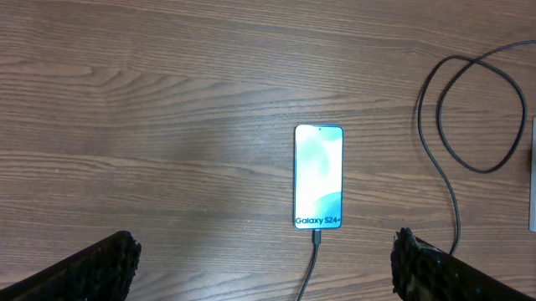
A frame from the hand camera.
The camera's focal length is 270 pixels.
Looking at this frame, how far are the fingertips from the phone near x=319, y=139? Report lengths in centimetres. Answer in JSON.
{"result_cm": 33.3}
